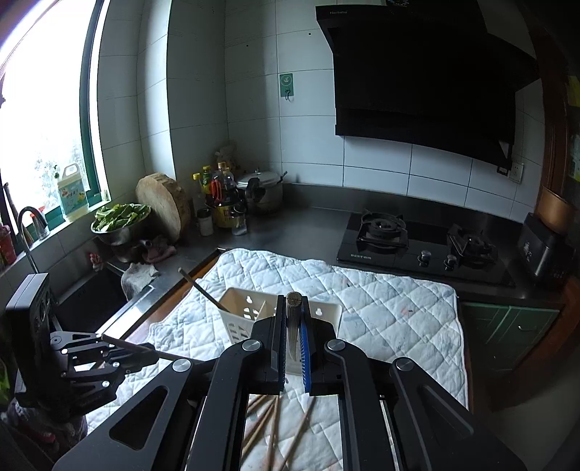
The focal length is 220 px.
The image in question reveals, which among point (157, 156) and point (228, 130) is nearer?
point (157, 156)

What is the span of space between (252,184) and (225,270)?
0.440 meters

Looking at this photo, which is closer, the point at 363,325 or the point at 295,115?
the point at 363,325

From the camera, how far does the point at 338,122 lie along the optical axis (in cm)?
85.9

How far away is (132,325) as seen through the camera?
476 millimetres

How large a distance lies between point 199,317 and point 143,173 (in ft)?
2.884

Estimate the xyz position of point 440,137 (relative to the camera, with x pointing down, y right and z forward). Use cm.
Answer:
(-46.9, 64.6, 70.7)

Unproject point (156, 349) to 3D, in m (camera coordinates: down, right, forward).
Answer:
(0.233, -0.301, 0.402)

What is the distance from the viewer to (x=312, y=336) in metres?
0.088

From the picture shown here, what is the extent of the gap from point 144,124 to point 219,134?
42.2 centimetres

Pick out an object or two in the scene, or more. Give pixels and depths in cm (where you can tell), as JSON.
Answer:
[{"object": "round wooden board", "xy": [165, 212], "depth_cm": 76.8}, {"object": "gas hob", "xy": [416, 238], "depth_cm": 83.4}, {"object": "sink", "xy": [90, 300]}, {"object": "pot", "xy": [262, 190], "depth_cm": 96.3}]

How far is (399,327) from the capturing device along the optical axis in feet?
1.434

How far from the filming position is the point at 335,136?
95.6 centimetres

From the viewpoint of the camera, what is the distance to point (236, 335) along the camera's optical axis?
13.92 inches

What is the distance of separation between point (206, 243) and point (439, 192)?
108.8 cm

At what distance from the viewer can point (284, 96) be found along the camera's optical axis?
933mm

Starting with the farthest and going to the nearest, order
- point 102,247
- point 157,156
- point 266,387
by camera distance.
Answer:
point 157,156
point 102,247
point 266,387

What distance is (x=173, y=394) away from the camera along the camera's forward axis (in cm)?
5.1
